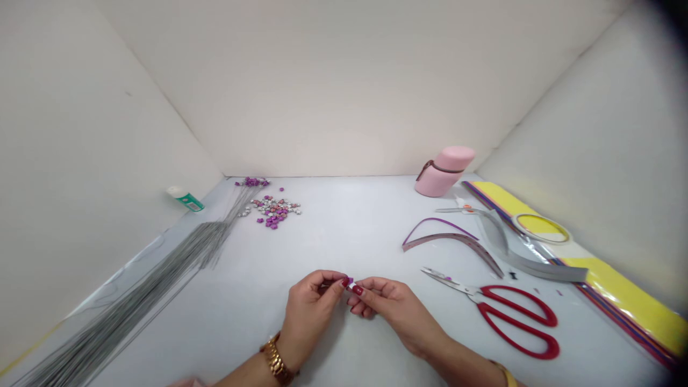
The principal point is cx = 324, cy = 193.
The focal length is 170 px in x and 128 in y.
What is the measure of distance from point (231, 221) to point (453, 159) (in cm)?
53.5

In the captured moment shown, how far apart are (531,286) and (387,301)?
278 millimetres

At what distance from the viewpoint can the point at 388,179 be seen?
21.00 inches

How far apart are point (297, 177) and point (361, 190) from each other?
21.0 cm

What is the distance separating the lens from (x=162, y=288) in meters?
0.283

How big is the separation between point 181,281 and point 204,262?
0.151ft

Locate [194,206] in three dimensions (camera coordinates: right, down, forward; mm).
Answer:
(-304, 40, 393)

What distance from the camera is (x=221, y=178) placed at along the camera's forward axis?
52.8 cm

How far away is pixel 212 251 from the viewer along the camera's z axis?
1.094 feet

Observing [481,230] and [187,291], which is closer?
[187,291]

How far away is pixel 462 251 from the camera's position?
0.328 meters

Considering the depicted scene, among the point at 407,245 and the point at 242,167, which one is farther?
the point at 242,167

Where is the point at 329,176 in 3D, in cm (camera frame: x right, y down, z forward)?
(1.8, -7.6, 55.4)

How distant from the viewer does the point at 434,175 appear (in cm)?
40.7

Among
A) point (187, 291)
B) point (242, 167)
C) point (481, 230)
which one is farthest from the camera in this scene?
point (242, 167)

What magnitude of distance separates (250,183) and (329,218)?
27.7cm

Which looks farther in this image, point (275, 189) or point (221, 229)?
point (275, 189)

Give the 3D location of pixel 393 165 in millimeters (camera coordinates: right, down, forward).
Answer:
(236, -128, 565)

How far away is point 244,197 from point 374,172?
1.362 feet

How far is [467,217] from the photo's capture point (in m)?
0.394

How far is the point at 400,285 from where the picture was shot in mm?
231

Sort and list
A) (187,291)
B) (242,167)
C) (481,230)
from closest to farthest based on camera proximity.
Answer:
(187,291) → (481,230) → (242,167)

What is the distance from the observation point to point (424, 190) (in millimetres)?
450
